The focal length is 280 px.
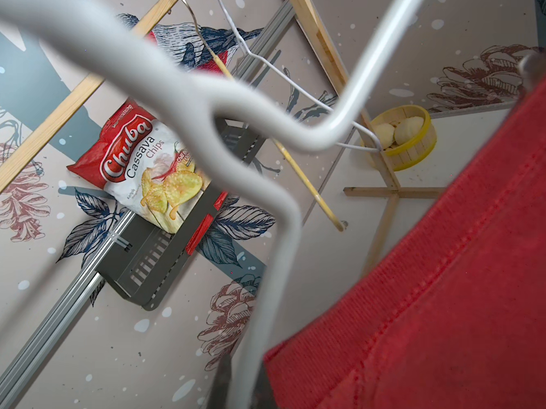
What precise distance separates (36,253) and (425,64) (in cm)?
97.8

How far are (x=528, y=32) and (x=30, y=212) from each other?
102.0 cm

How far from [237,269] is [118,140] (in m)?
0.43

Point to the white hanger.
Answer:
(141, 67)

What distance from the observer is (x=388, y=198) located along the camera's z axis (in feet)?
2.39

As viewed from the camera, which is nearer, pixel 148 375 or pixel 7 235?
pixel 7 235

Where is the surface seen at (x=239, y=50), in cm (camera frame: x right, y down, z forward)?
(-9.1, -37.0, 70.7)

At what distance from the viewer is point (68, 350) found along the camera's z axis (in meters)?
0.49

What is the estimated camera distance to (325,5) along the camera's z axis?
0.77m

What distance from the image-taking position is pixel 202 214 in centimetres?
48.1

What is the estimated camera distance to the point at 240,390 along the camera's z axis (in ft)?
0.24

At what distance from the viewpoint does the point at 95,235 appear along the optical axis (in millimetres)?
514

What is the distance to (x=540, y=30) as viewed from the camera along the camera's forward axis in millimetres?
631

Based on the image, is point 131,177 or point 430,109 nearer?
point 131,177

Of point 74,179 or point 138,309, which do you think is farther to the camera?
point 138,309

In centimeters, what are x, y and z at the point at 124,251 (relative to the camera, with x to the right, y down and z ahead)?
(-28.7, 8.5, 49.6)

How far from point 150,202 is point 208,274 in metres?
0.30

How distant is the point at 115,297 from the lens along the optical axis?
54.7 cm
